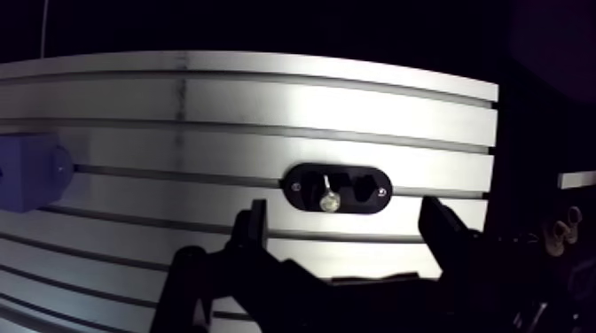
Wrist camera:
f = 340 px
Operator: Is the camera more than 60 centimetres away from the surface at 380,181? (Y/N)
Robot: N
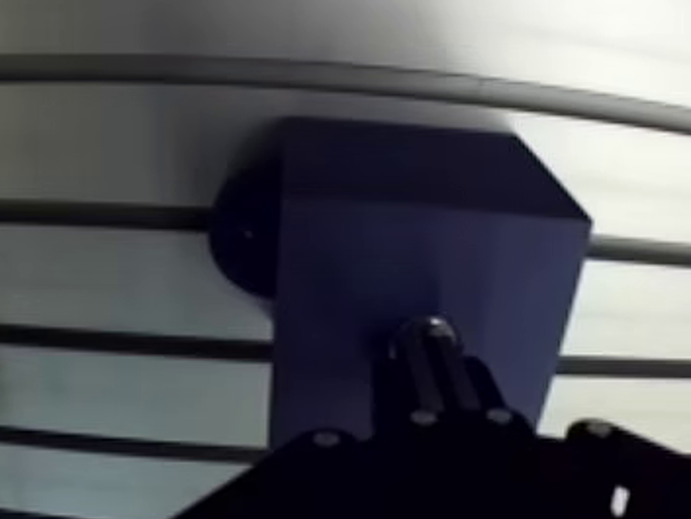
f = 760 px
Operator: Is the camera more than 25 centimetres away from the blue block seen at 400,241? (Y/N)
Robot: N
